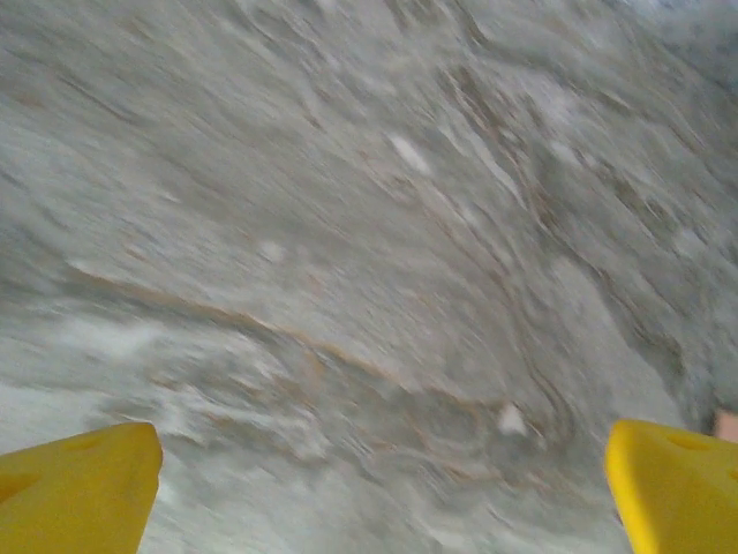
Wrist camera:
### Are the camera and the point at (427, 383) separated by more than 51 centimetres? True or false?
False.

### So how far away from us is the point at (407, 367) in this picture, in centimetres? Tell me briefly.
From where the picture was taken, the point at (407, 367) is about 25.4 centimetres away.

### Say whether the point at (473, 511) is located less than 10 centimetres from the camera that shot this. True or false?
False.

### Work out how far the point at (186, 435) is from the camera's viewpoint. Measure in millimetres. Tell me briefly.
The distance from the camera to the point at (186, 435) is 194 millimetres.

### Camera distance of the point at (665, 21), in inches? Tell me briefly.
Relative to the camera, the point at (665, 21) sits at a depth of 19.9 inches.

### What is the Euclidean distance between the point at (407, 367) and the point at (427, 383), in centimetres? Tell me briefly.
The straight-line distance between the point at (407, 367) and the point at (427, 383) is 1.6 centimetres.

